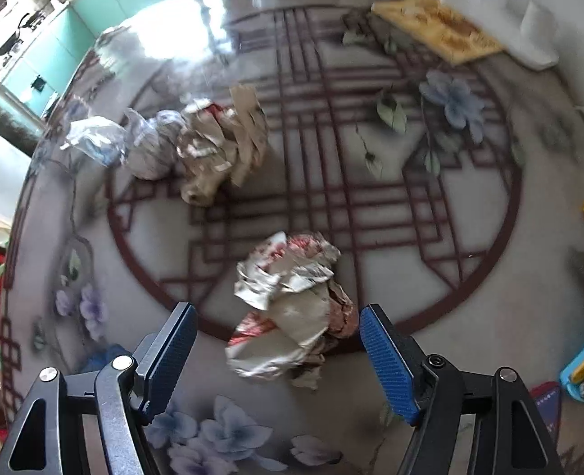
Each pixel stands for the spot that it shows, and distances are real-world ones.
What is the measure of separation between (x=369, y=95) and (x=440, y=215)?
0.128m

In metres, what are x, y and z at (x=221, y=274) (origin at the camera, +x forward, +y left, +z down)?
(0.193, 0.050, 0.027)

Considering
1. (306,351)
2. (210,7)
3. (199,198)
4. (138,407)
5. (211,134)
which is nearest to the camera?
(138,407)

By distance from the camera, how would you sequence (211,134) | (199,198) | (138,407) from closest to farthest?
1. (138,407)
2. (211,134)
3. (199,198)

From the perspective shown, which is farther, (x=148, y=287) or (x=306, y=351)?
(x=148, y=287)

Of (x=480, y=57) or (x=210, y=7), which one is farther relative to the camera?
(x=210, y=7)

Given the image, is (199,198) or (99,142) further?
(99,142)

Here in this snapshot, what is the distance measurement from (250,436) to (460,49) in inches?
17.30

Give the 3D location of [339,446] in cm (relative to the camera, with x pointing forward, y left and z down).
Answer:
(14.6, -3.4, 14.1)

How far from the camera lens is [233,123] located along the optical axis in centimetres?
16.5

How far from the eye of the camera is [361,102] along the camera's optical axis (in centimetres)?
22.4

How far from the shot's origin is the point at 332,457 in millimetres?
143

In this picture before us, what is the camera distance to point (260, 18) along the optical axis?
29.8 centimetres

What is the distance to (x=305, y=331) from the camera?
0.127 metres

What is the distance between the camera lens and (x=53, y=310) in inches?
8.02

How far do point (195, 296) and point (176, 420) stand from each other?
101mm

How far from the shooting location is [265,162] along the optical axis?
0.712 feet

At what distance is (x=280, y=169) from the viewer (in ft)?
0.698

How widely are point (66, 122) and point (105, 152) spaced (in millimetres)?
185

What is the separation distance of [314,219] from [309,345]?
9.7cm

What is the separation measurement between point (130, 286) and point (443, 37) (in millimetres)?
438

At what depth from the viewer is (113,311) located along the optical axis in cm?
19.5

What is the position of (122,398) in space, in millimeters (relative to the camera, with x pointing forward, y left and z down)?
(54, 44, 43)
